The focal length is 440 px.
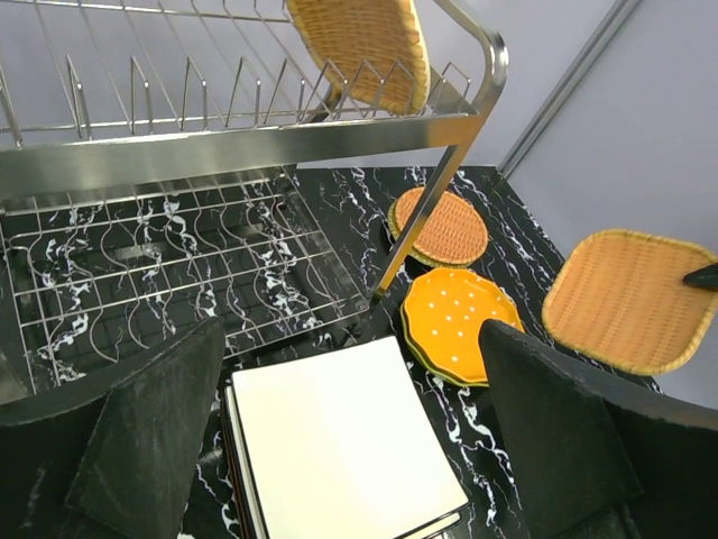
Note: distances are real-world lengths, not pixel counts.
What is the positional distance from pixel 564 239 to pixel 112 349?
852 millimetres

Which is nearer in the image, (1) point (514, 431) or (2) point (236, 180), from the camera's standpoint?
(1) point (514, 431)

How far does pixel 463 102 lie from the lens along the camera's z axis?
0.356 metres

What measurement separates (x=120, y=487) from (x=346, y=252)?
25.33 inches

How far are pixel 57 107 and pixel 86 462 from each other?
0.644 metres

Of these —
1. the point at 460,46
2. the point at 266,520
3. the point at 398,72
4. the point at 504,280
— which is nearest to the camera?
the point at 398,72

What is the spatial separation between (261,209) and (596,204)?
64.2 cm

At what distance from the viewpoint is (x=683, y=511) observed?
61mm

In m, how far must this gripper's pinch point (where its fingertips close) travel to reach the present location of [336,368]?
0.389

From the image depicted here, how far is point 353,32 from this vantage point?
0.345 metres

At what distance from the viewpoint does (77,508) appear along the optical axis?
2.78 inches

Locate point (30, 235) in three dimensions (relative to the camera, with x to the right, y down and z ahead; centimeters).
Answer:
(-42.8, -5.0, 56.2)

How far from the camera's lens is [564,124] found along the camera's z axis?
0.894 metres

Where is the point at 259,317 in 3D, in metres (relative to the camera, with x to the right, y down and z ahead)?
(-0.138, 0.060, 0.599)

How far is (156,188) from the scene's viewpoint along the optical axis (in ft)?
2.208

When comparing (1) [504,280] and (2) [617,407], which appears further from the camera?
(1) [504,280]

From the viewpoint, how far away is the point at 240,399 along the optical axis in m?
0.471

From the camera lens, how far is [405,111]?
32.3 centimetres

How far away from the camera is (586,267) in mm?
658

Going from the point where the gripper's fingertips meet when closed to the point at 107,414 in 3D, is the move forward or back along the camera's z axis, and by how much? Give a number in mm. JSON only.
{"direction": "back", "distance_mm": 72}

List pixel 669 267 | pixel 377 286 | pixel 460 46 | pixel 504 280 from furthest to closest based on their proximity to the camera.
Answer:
1. pixel 504 280
2. pixel 460 46
3. pixel 669 267
4. pixel 377 286

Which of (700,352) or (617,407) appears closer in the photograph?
(617,407)

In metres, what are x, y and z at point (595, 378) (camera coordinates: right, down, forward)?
(0.049, 0.022, 0.091)

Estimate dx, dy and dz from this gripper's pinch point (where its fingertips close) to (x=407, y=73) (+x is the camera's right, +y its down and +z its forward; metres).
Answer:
(0.034, -0.155, 0.147)

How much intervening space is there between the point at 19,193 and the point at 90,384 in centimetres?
18.4

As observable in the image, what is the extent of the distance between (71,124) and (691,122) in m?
0.936

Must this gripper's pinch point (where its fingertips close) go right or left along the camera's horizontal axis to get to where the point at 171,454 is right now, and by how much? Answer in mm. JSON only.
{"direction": "left", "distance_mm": 44}
